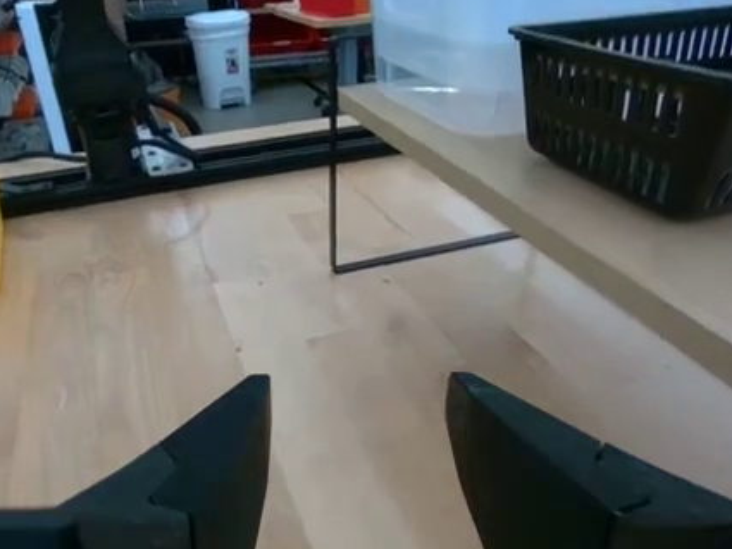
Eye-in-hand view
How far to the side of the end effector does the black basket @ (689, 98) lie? About 0.109 m right.
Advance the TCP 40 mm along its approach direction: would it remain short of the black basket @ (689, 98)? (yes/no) yes
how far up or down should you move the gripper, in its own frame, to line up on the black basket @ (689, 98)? Move 0.054 m up.
